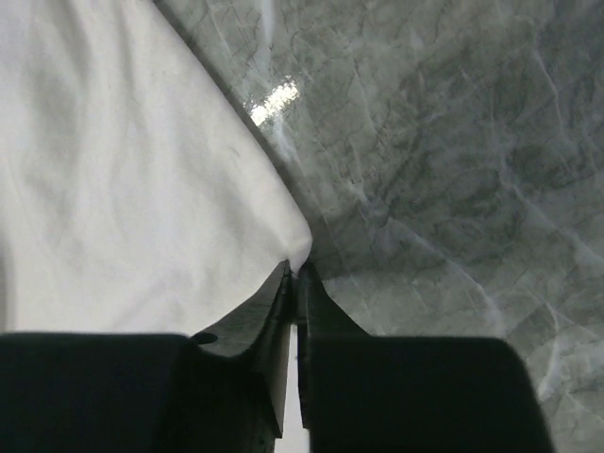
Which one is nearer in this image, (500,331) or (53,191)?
(500,331)

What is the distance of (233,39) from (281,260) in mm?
81

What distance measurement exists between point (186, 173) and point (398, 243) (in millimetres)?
84

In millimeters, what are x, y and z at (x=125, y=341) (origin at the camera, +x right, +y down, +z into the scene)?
(-17, 11, 34)

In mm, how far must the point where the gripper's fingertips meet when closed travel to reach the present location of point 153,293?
78

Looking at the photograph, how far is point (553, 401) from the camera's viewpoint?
15.0cm

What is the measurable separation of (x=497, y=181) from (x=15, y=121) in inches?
7.22

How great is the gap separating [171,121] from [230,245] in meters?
0.053

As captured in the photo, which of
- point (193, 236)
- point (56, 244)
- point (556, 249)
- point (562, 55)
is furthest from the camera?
point (56, 244)

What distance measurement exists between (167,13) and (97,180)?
0.076 meters

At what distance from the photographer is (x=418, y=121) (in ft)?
0.376

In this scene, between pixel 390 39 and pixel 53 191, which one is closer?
pixel 390 39

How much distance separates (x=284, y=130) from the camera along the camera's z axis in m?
0.127

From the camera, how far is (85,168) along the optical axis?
0.154 metres

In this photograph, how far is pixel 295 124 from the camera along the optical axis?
12.5 centimetres

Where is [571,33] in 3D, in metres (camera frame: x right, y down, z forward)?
(0.068, -0.050, 0.096)

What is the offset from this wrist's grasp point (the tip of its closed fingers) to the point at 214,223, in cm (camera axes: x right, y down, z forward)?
(-3.3, -1.9, 0.1)

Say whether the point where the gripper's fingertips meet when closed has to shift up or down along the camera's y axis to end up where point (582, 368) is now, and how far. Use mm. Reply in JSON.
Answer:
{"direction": "down", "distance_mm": 36}

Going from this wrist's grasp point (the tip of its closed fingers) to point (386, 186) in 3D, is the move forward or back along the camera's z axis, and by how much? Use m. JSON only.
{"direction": "back", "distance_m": 0.023}

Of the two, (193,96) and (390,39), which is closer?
(390,39)

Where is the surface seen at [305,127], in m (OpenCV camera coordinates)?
(-0.001, -0.032, 0.125)

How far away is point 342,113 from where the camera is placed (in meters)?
0.120

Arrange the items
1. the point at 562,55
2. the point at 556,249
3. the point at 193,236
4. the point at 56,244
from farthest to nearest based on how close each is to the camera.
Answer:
1. the point at 56,244
2. the point at 193,236
3. the point at 556,249
4. the point at 562,55

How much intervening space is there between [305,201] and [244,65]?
5.0cm

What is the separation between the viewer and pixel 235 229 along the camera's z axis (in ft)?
0.489

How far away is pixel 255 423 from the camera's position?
6.6 cm

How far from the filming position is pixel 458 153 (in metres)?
0.116
